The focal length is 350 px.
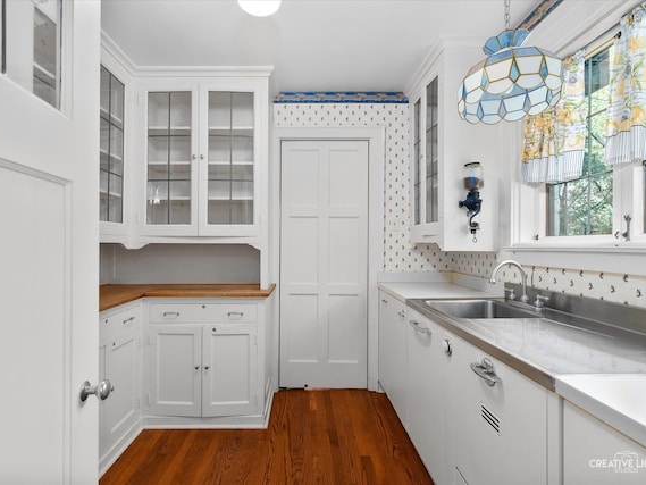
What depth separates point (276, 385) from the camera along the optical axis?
295 centimetres

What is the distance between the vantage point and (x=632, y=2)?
1407 mm

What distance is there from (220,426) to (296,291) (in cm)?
116

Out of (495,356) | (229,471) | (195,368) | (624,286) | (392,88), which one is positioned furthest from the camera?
(392,88)

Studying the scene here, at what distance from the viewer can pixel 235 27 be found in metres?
2.04

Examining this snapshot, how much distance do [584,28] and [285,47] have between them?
5.27ft

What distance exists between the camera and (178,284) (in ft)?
9.22

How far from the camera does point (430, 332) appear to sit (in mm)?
1755

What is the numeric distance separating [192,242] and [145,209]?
0.41m

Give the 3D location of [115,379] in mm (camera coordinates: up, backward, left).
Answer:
(-809, -2002, 1226)

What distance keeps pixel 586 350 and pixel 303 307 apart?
2.10m

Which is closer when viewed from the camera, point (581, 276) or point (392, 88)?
point (581, 276)

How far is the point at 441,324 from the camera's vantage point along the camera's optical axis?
5.36 feet

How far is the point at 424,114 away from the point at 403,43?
1.73 feet

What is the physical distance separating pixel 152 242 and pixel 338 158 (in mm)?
1639

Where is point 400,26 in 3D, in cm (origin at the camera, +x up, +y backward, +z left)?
(128, -208, -46)

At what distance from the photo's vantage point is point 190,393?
2315 mm

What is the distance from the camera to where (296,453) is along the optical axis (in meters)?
2.06

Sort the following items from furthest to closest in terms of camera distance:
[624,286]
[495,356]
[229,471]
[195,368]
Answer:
[195,368], [229,471], [624,286], [495,356]

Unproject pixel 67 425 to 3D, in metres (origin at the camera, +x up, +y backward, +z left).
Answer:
(-0.37, -0.68, 0.52)

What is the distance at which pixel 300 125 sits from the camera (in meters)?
2.96

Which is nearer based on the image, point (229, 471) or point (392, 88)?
point (229, 471)

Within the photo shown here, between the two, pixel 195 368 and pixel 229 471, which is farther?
pixel 195 368
